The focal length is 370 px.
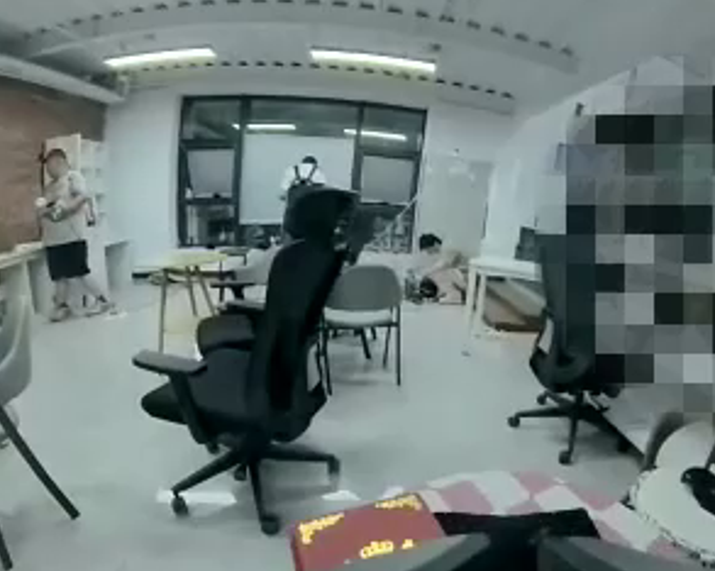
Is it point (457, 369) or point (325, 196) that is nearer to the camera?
point (325, 196)

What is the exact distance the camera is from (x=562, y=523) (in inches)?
15.43

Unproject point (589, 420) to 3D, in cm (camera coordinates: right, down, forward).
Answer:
(117.1, 69.7, 155.1)

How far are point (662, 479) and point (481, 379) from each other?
167.2cm

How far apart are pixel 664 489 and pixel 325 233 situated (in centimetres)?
125.2

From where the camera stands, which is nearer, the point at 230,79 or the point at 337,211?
the point at 337,211

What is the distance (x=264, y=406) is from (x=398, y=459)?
0.740m

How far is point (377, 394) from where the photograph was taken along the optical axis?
2.209 metres

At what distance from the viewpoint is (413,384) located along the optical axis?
7.593 feet

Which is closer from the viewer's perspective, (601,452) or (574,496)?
(574,496)

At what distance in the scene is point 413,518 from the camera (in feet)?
1.325

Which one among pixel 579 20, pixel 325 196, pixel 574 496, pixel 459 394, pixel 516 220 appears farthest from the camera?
pixel 516 220

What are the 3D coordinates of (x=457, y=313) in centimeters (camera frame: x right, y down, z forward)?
(110.1, 30.0, 406.3)

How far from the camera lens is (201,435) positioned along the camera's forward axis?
3.814 feet

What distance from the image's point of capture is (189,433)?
6.019 feet

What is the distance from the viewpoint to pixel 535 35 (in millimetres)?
2946

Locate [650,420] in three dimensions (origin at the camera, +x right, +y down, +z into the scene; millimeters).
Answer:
(1466, 677, 1381)

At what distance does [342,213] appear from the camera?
117.0cm

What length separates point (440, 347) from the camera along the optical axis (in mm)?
2969

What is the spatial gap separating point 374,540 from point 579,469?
1471mm

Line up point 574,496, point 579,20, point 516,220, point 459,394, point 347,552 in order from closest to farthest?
point 347,552 → point 574,496 → point 459,394 → point 579,20 → point 516,220

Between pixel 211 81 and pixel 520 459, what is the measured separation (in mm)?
5771

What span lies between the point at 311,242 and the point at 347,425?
114.0cm
